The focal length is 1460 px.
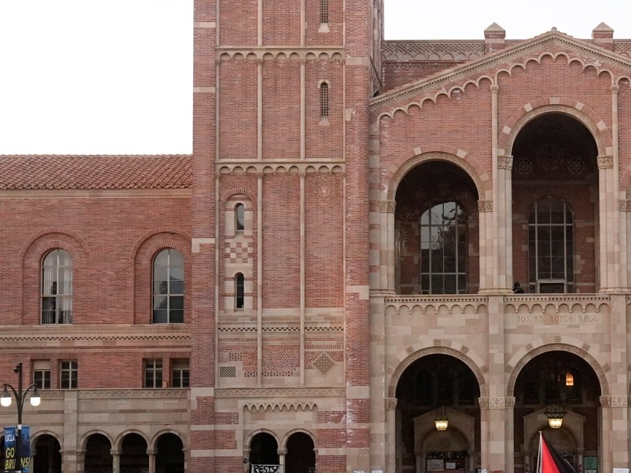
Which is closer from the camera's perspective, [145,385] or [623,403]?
[623,403]

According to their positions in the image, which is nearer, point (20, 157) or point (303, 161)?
point (303, 161)

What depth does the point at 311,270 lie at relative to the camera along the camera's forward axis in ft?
161

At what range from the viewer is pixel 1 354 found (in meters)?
56.2

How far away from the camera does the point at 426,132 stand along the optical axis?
49.2 m

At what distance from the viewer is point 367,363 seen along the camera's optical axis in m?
47.8

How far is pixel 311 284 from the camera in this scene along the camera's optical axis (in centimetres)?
4897

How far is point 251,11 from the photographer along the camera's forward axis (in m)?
50.4

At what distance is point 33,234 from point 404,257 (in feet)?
45.3

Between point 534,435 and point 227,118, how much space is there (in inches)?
620

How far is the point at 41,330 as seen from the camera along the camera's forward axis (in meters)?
56.1

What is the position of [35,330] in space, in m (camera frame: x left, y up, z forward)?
(10.14, -3.49, 56.13)

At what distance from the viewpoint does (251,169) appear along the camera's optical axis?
1951 inches

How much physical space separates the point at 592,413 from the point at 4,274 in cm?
2229

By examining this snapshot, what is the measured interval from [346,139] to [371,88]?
2.28 meters

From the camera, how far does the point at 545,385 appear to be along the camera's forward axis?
5291 centimetres

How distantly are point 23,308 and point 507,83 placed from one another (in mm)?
20203

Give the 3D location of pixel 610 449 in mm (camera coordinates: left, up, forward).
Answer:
(-9579, -6987, 47005)

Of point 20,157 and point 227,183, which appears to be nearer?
point 227,183

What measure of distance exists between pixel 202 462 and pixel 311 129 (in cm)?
1149

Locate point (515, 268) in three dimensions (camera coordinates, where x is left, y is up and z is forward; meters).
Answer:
(-7.19, -1.14, 52.80)
